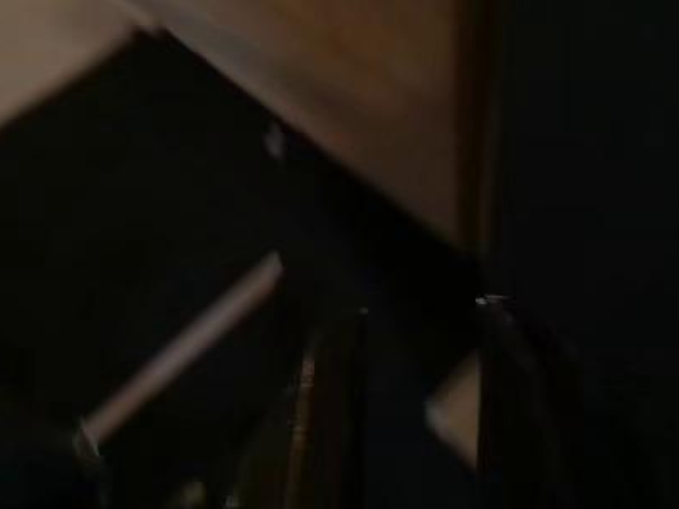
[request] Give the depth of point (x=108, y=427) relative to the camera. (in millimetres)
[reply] Looks like 861 mm.
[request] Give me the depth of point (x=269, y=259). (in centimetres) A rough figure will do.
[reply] I'd say 95 cm.
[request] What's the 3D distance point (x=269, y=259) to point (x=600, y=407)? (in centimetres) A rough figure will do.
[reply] It comes to 88 cm.
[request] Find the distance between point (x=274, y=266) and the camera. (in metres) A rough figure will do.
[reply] Its depth is about 0.95 m.
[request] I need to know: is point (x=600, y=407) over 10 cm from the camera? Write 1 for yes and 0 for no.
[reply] 0
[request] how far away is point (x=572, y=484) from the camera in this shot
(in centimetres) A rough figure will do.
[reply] It's 7 cm away.
